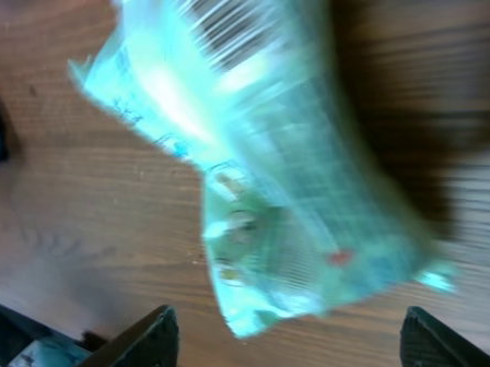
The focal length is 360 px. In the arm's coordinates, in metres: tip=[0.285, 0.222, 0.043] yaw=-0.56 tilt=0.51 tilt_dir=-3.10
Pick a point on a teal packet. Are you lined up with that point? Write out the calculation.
Teal packet: at (281, 187)
Spot straight below the gripper: (310, 279)
Offset right in the image ≈ -0.012 m
Offset up in the image ≈ 0.025 m
Image right, in the arm's axes = (cos(yaw), sin(yaw)) = (cos(-0.56), sin(-0.56)) = (0.847, -0.531)
Image up, in the arm's axes = (-sin(yaw), cos(yaw)) = (0.531, 0.847)
Move = offset right · image right + offset up · image up = -0.012 · (0.847, -0.531) + 0.025 · (0.531, 0.847) = (0.003, 0.028) m
Goal = tip + move = (0.285, 0.222) + (0.003, 0.028) = (0.288, 0.250) m
Length of the move = √(0.003² + 0.028²) = 0.028 m
Lined up (within 0.02 m)? 0.028 ≥ 0.02, so no
